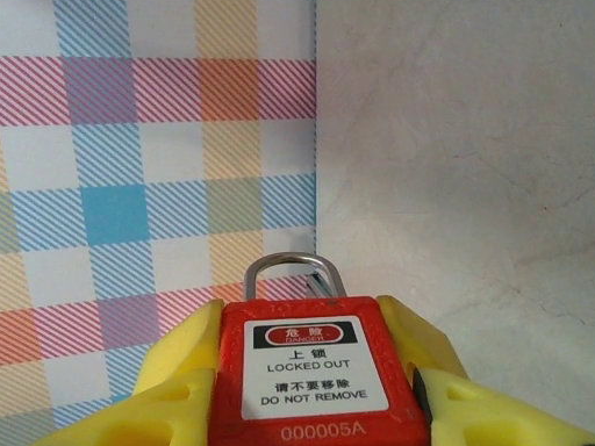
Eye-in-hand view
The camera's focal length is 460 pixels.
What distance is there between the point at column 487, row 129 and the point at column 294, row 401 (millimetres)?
284 mm

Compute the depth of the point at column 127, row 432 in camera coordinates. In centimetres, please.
7.1 cm

